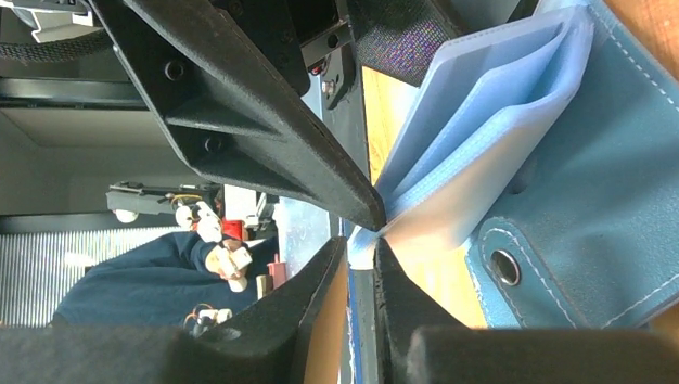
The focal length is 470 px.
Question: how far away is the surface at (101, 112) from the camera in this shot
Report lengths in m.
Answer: ~3.823 m

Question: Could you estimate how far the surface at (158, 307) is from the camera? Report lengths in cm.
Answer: ~120.5 cm

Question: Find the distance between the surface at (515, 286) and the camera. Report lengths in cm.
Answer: ~14.3 cm

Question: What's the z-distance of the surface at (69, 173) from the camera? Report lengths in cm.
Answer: ~361.4 cm

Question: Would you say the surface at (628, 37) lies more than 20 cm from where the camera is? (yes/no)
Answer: No

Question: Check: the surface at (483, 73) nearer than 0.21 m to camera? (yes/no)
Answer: Yes

